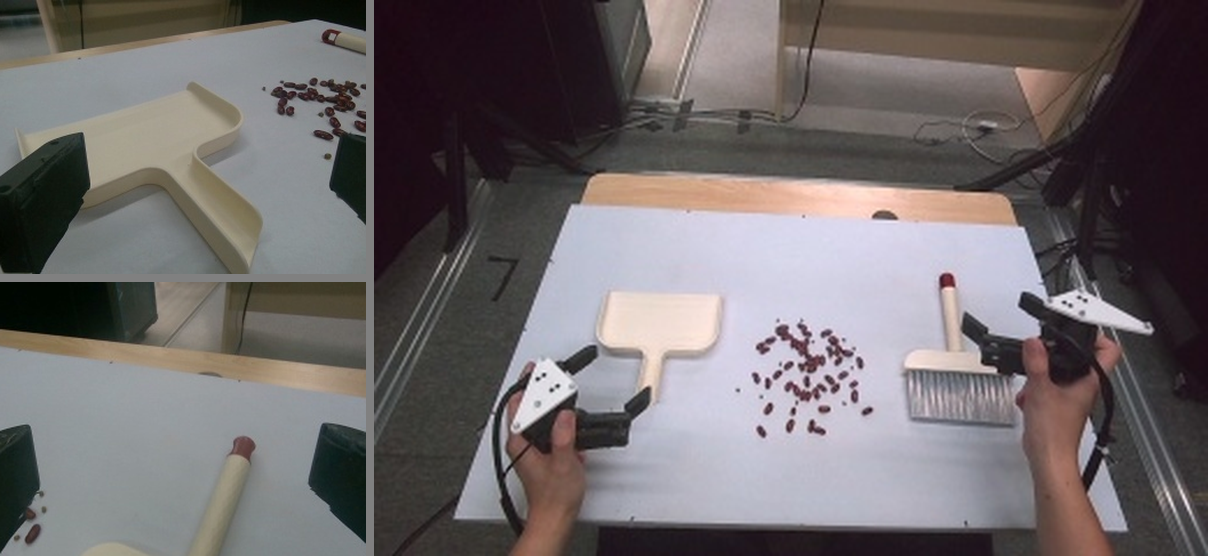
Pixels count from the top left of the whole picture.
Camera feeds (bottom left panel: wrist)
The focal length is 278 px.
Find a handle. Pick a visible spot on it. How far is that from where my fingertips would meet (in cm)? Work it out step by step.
Where the fingertips would meet: at (175, 450), depth ≈ 11.2 cm
Handle: at (221, 513), depth ≈ 22.2 cm
Ahead = object depth − fingertip depth = 22.2 − 11.2 = 11.0 cm
Right of the fingertips ≈ 4.5 cm
Down from the fingertips ≈ 5.6 cm
Total distance = √(ahead² + right² + down²) = √(11.0² + 4.5² + 5.6²) = 13.1 cm
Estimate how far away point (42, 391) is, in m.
0.401
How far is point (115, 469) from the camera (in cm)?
28.4
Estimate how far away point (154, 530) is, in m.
0.232
